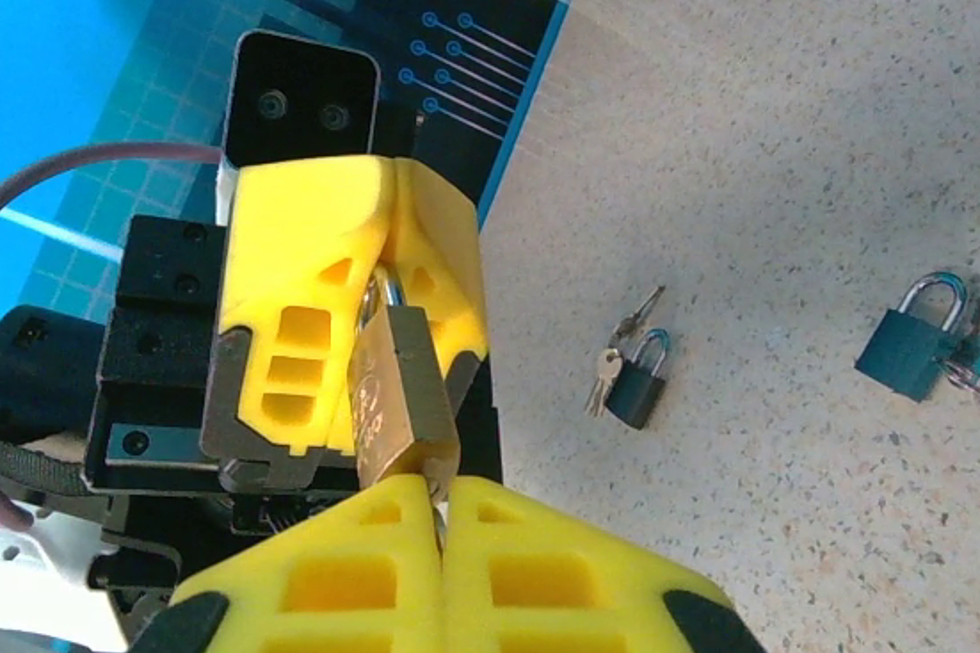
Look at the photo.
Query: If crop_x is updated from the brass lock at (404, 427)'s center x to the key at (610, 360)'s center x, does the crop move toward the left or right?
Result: Right
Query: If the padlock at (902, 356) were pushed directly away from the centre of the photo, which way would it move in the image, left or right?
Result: Right
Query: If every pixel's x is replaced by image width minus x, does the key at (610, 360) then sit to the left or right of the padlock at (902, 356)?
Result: Right
